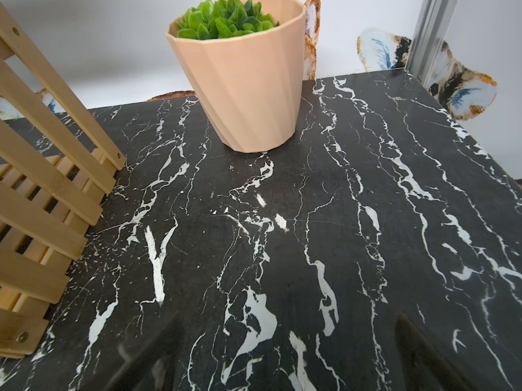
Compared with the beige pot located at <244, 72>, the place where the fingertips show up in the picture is lower.
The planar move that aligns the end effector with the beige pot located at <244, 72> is 4.1cm to the left and 9.4cm up.
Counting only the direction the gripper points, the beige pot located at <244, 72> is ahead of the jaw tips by 15.4cm.
